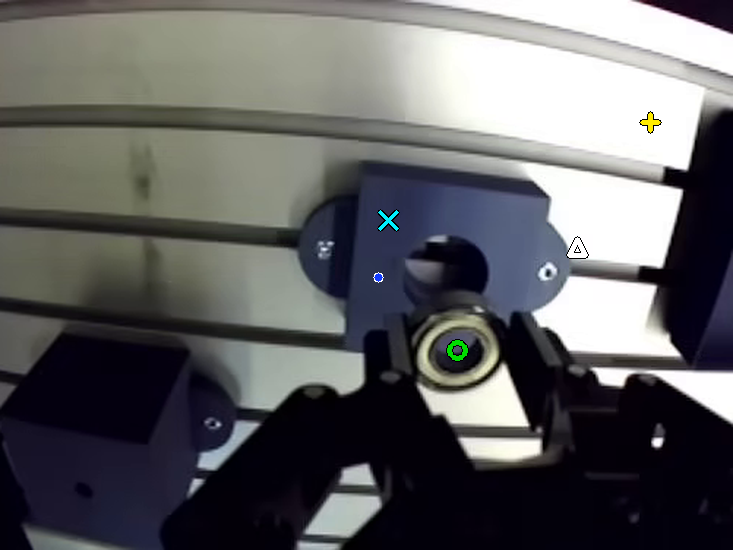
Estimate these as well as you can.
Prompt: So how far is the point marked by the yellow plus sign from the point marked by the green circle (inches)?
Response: 5.4 inches.

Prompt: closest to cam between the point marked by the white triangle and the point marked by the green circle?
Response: The point marked by the green circle.

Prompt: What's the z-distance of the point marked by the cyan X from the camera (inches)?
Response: 8.4 inches.

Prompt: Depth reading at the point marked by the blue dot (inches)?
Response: 8.7 inches.

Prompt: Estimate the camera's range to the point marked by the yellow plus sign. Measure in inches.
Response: 8.6 inches.

